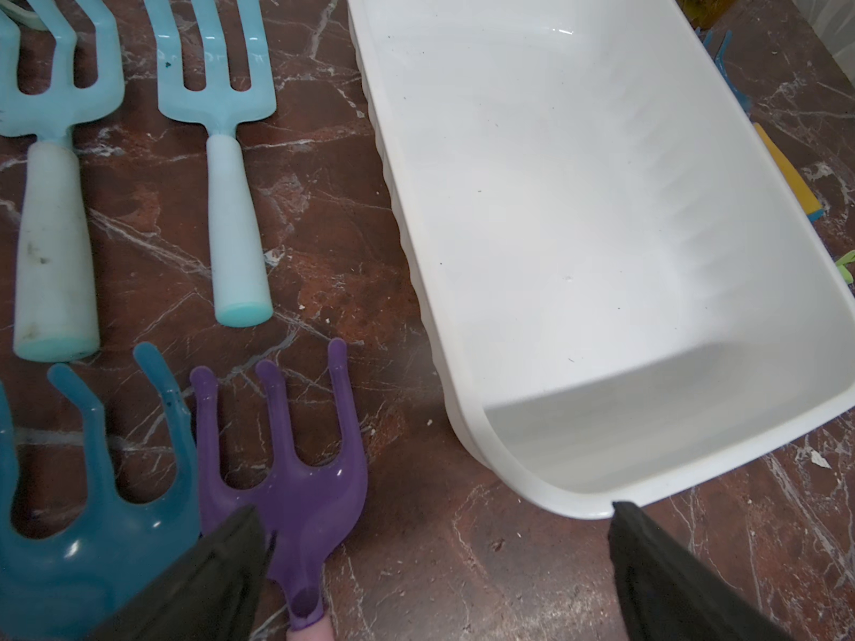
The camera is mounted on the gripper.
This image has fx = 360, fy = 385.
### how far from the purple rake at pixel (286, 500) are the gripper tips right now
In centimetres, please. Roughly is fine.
Approx. 10 centimetres.

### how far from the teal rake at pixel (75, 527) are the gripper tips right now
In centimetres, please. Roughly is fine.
Approx. 15 centimetres.

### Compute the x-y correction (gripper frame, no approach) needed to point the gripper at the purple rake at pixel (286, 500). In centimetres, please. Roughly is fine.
Left: 7 centimetres; down: 5 centimetres.

